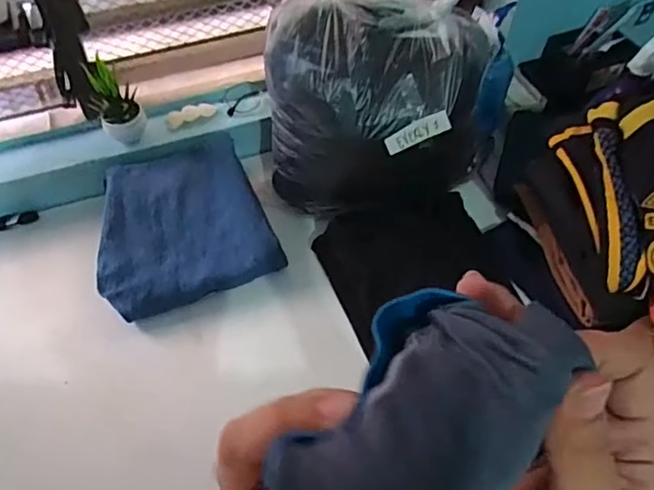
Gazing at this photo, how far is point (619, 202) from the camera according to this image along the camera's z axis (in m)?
0.563

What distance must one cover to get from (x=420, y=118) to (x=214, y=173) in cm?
27.8

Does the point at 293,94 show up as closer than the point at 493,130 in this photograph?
Yes

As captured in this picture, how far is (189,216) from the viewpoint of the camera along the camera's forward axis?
28.74 inches

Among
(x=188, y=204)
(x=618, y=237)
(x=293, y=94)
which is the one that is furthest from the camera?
(x=188, y=204)

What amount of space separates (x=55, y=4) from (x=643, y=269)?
27.74 inches

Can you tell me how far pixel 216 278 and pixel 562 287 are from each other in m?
0.415

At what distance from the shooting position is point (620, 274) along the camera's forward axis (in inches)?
22.15

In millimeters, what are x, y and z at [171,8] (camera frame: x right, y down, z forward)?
(-224, -339, 808)

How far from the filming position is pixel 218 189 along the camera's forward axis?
2.434 ft

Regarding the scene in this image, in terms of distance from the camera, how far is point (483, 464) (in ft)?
0.518

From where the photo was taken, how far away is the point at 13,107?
2.609 feet

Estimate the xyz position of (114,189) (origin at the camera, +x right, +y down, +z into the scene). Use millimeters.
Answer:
(-285, -75, 737)

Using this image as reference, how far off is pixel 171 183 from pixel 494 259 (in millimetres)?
438

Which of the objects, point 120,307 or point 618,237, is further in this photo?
point 120,307

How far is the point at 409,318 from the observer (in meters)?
0.190

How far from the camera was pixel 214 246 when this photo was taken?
2.341 ft

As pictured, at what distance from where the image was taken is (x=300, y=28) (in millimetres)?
632

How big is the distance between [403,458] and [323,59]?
1.818 ft

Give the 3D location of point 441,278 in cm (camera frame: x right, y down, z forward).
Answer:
(14.4, 4.3, 71.5)

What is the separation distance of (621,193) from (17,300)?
28.44 inches

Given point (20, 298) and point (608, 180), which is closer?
point (608, 180)

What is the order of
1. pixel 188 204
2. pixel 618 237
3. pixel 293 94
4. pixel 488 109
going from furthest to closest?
pixel 488 109
pixel 188 204
pixel 293 94
pixel 618 237
